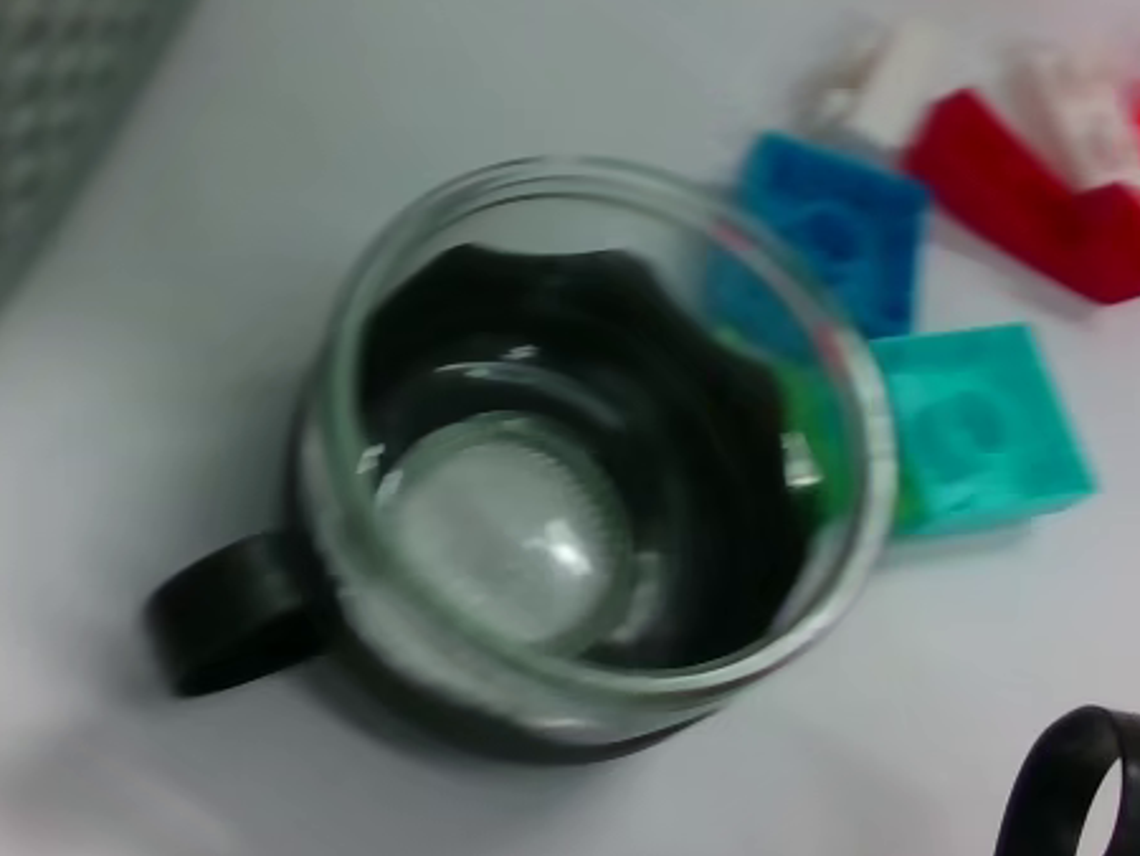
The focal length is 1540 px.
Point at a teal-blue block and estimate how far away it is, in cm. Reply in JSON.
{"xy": [994, 454], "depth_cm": 25.0}
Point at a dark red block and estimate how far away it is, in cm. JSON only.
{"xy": [1095, 244], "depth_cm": 27.7}
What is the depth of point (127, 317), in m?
0.24
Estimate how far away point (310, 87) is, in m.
0.26
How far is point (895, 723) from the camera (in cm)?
23.6
